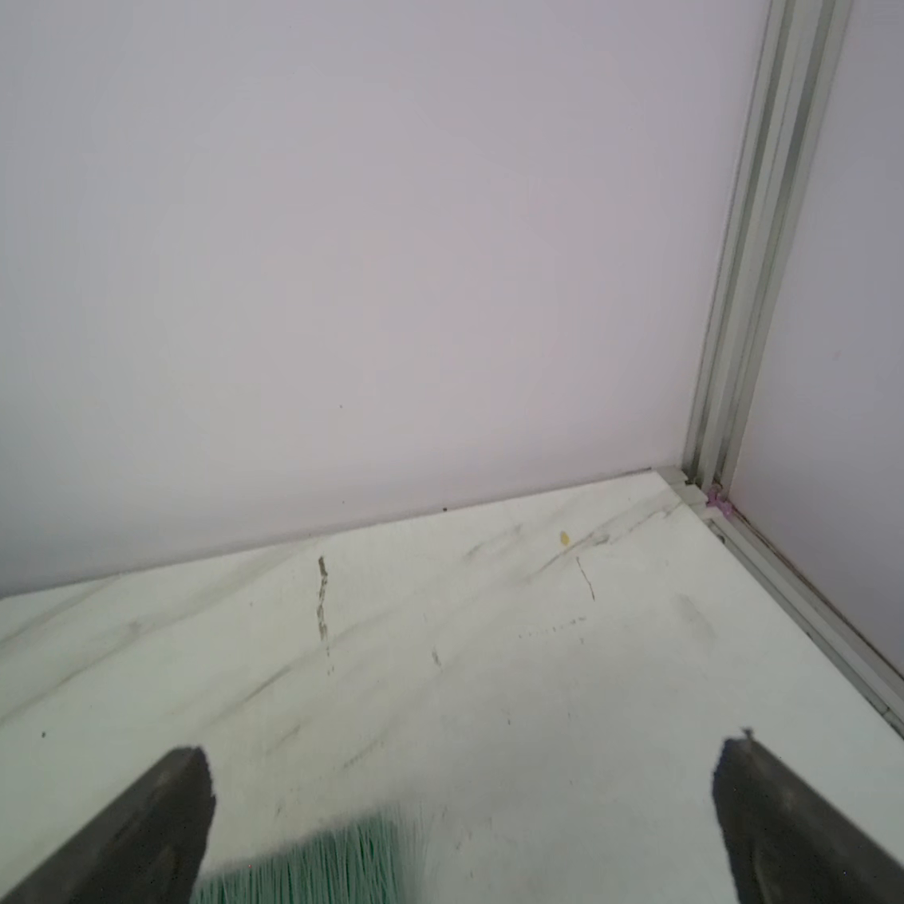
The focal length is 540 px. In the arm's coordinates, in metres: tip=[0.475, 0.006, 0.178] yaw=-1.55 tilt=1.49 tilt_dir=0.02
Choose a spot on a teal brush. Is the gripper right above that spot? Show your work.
Teal brush: at (304, 886)
Spot straight below the gripper: below the image
Gap right in the image: about -0.071 m
Gap up in the image: about 0.051 m
Image right, in the arm's axes = (cos(yaw), sin(yaw)) = (cos(-1.55), sin(-1.55)) = (0.021, -1.000)
Image up, in the arm's axes = (-sin(yaw), cos(yaw)) = (1.000, 0.021)
Move = gap right * image right + gap up * image up = -0.071 * (0.021, -1.000) + 0.051 * (1.000, 0.021) = (0.050, 0.072) m
Goal = tip + move = (0.475, 0.006) + (0.050, 0.072) = (0.525, 0.078) m
Length of the move = sqrt(0.050^2 + 0.072^2) = 0.088 m
Lined up (within 0.02 m)? 0.088 >= 0.02, so no
